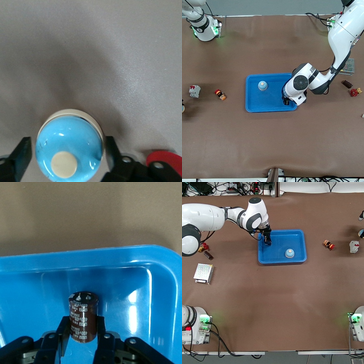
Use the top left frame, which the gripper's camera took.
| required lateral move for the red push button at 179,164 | right |
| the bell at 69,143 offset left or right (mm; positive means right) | 4 |
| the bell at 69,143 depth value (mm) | 121 |
